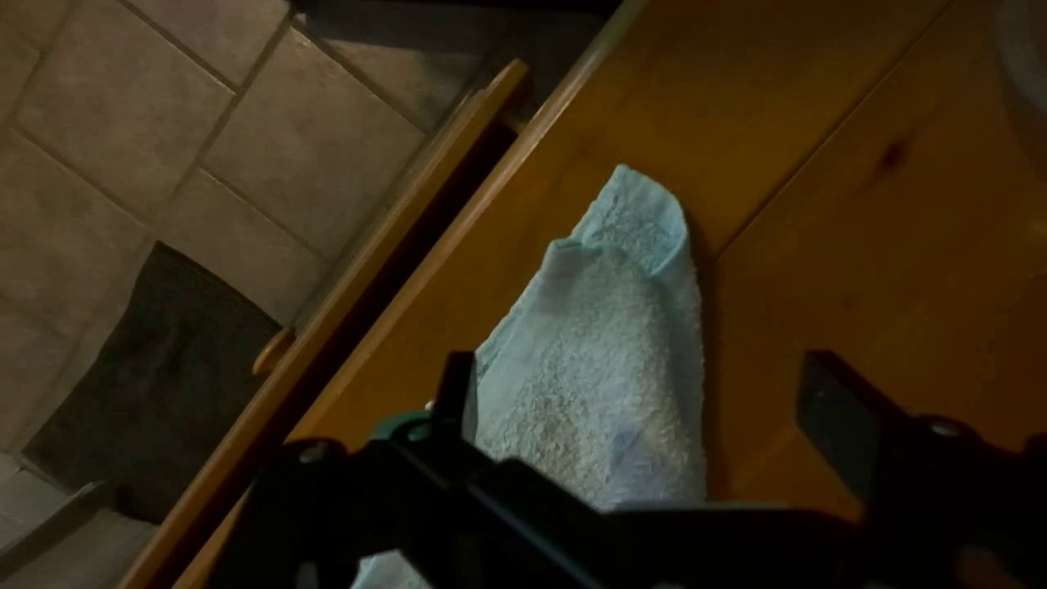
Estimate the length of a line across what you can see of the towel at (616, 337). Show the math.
Real span ~ 8.7 cm
Edge pixels: (487, 340), (700, 336)
Span in pixels = sqrt((700 - 487)**2 + (340 - 336)**2) = 213 px
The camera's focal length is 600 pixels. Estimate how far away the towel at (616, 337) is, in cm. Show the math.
Distance = focal length * real span / span in pixels = 600 * 8.7 / 213 = 24.5 cm
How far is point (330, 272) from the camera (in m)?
1.216
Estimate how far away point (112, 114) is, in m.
1.174
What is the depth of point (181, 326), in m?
1.256
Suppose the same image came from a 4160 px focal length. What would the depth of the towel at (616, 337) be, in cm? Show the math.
Distance = focal length * real span / span in pixels = 4160 * 8.7 / 213 = 169.9 cm
